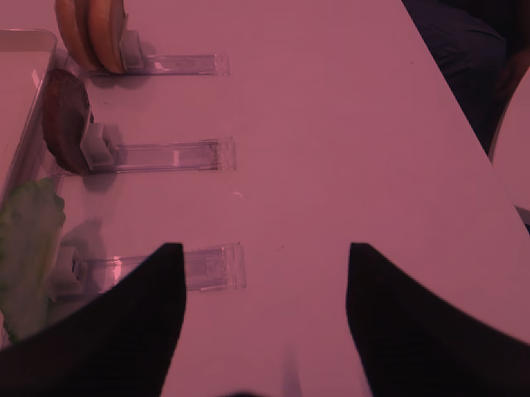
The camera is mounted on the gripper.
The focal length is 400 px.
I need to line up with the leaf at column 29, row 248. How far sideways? 0.153 m to the left, roughly.
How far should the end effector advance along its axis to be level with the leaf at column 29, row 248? About 0.127 m, forward only.
